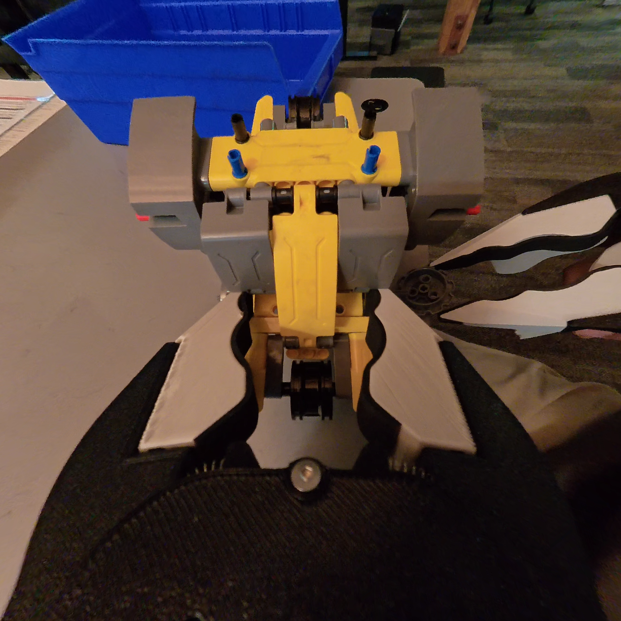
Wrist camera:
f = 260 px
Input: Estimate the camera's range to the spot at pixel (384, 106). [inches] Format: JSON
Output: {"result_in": 13.3}
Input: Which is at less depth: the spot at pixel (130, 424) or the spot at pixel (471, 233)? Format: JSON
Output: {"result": "spot at pixel (130, 424)"}
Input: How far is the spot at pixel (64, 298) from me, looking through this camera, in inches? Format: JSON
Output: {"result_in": 9.0}
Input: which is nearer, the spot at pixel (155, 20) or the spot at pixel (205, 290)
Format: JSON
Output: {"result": "spot at pixel (205, 290)"}
